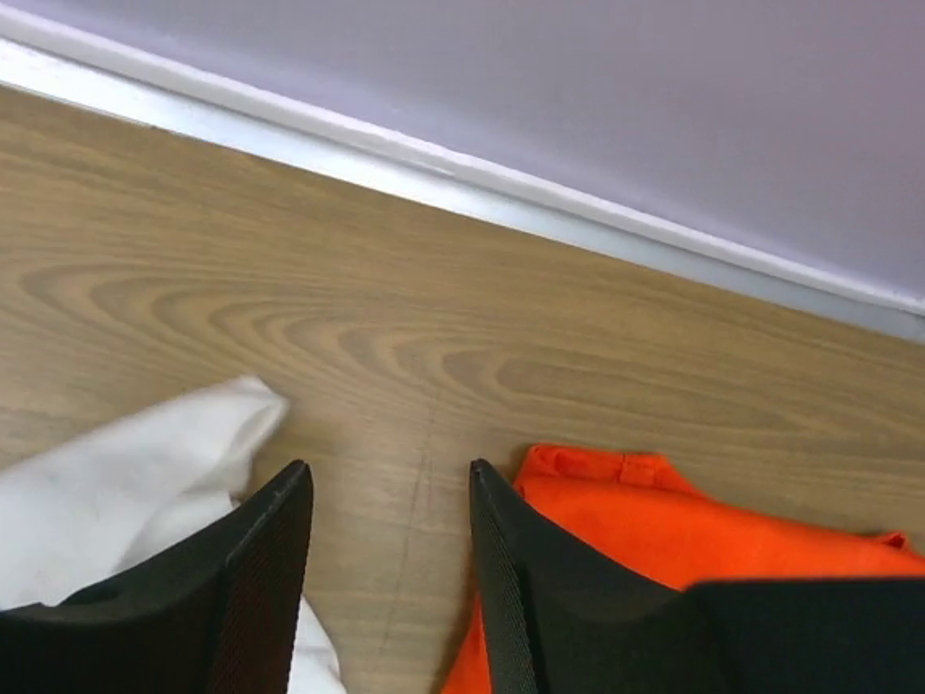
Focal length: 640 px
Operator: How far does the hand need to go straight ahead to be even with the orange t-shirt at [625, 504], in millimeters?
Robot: 37mm.
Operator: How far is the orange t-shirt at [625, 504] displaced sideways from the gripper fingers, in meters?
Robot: Right 0.085m.
